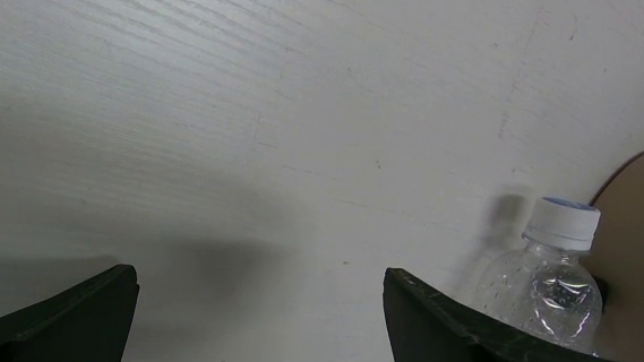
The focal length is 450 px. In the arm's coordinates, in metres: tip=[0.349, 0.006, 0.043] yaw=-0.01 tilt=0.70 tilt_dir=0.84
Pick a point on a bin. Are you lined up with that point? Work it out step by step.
Bin: at (627, 193)
Going straight down, the gripper lands at: (218, 240)
Gap right in the image ≈ 0.261 m
Gap up in the image ≈ -0.011 m, ignoring height (the point only appears above the landing spot because of the viewpoint)
Image right, in the arm's axes = (cos(yaw), sin(yaw)) = (cos(-0.01), sin(-0.01)) = (1.000, -0.010)
Image up, in the arm's axes = (-sin(yaw), cos(yaw)) = (0.010, 1.000)
Move = gap right × image right + gap up × image up = 0.261 × (1.000, -0.010) + (-0.011) × (0.010, 1.000) = (0.261, -0.014) m
Target = tip + move = (0.349, 0.006) + (0.261, -0.014) = (0.610, -0.008) m
Length of the move = √(0.261² + (-0.014)²) = 0.261 m
Lined up (within 0.02 m)? 0.261 ≥ 0.02, so no
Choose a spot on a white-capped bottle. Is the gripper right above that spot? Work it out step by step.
White-capped bottle: at (553, 284)
Going straight down, the gripper lands at: (218, 240)
Gap right in the image ≈ 0.170 m
Gap up in the image ≈ -0.043 m
Image right, in the arm's axes = (cos(yaw), sin(yaw)) = (cos(-0.01), sin(-0.01)) = (1.000, -0.010)
Image up, in the arm's axes = (-sin(yaw), cos(yaw)) = (0.010, 1.000)
Move = gap right × image right + gap up × image up = 0.170 × (1.000, -0.010) + (-0.043) × (0.010, 1.000) = (0.170, -0.045) m
Target = tip + move = (0.349, 0.006) + (0.170, -0.045) = (0.519, -0.039) m
Length of the move = √(0.170² + (-0.045)²) = 0.176 m
Lined up (within 0.02 m)? 0.176 ≥ 0.02, so no
